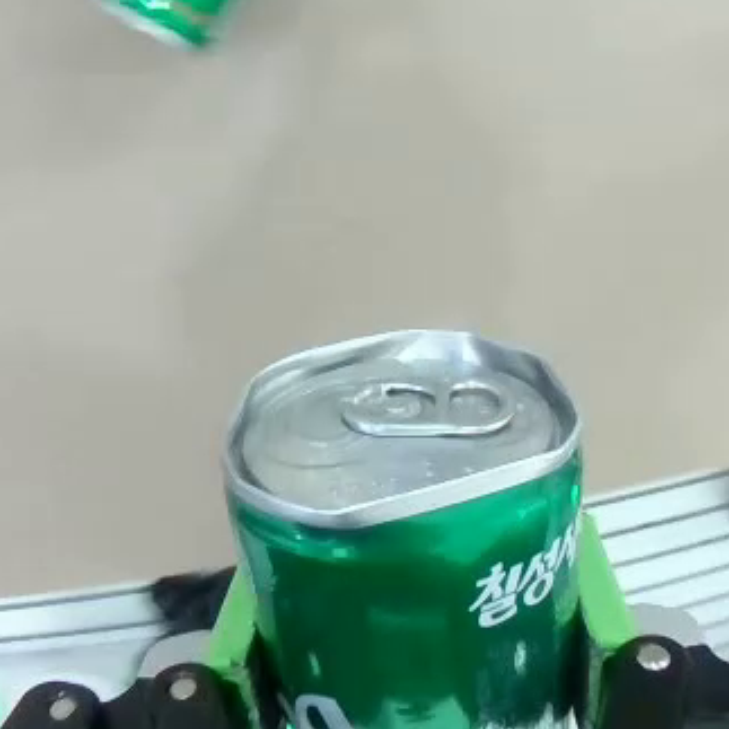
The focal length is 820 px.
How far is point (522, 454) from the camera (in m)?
0.107
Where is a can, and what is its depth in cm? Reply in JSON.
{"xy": [405, 466], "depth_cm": 10.9}
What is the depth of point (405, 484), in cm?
10.6
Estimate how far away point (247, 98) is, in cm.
33.8
